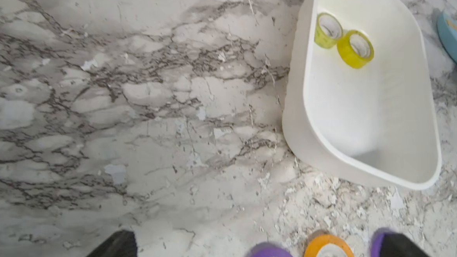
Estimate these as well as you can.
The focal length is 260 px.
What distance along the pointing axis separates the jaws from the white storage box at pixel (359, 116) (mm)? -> 211 millimeters
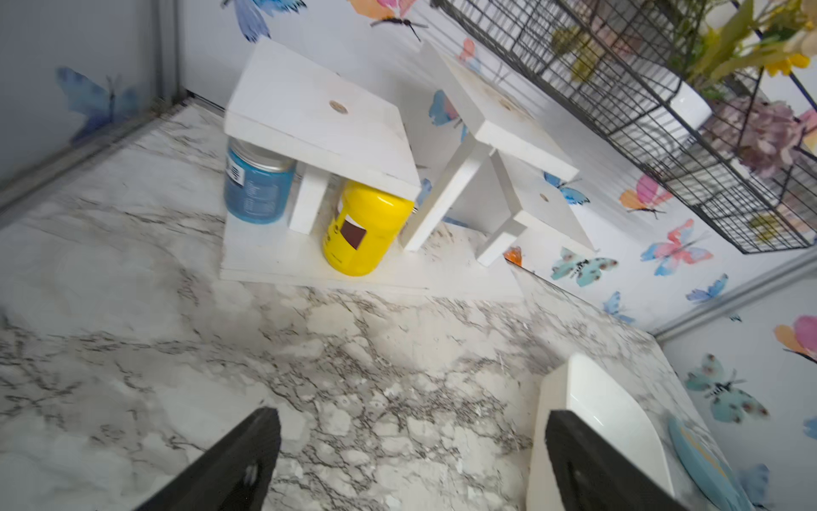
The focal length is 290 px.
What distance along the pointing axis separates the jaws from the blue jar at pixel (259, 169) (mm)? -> 215 millimeters
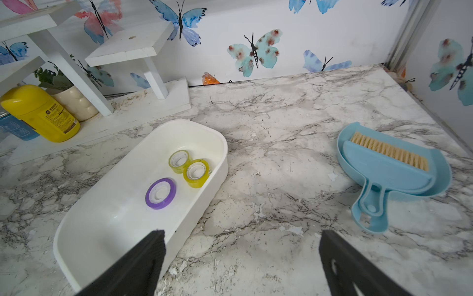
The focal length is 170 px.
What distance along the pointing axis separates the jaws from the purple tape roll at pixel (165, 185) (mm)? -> 177 millimeters
